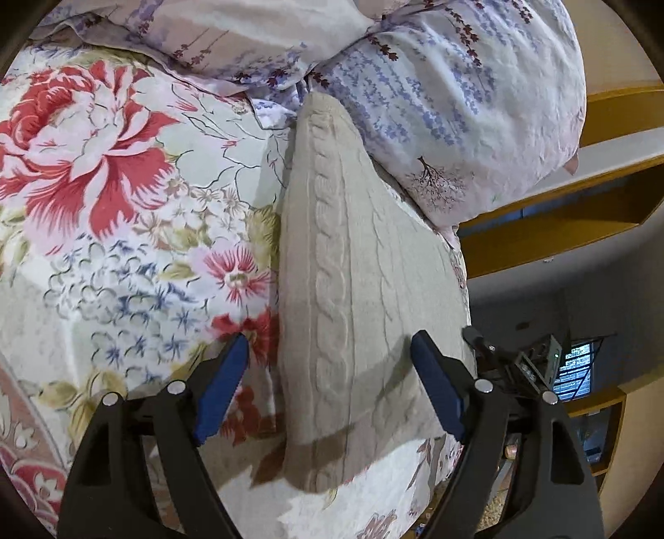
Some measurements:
- Please determine whether the spot at x=374, y=77 is closer to the camera than the spot at x=238, y=379.
- No
- Between the spot at x=238, y=134 and the spot at x=219, y=374, what's closest to the camera?
- The spot at x=219, y=374
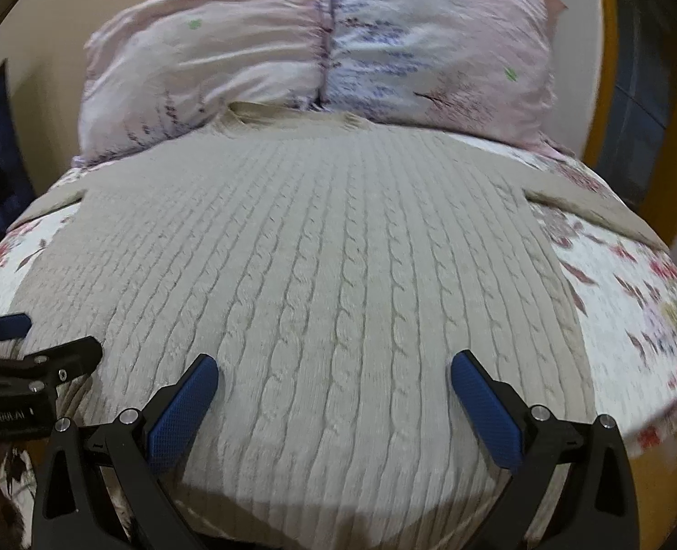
- Please determine whether the spot at x=335, y=183 is closer to the camera than the spot at x=433, y=237.
- No
- Between the spot at x=422, y=110 and the spot at x=449, y=228, what's closest to the camera?
- The spot at x=449, y=228
